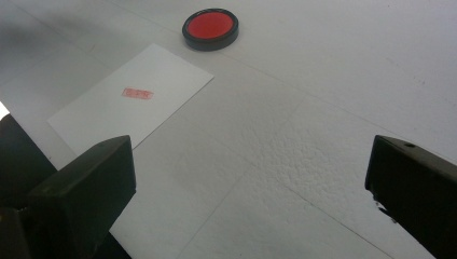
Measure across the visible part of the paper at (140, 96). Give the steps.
Physical size ≈ 14.7 cm
Edge pixels: (71, 147), (189, 62)
Apparent size = √((189 - 71)² + (147 - 62)²) = 145 px
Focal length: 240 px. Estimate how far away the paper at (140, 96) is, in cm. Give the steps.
Distance from the camera = focal length × physical size / apparent size = 240 × 14.7 / 145 = 24.3 cm
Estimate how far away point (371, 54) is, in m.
0.25
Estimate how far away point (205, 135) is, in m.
0.21
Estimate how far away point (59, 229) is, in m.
0.05
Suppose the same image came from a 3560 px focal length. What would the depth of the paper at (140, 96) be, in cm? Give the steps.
Distance from the camera = focal length × physical size / apparent size = 3560 × 14.7 / 145 = 360.9 cm
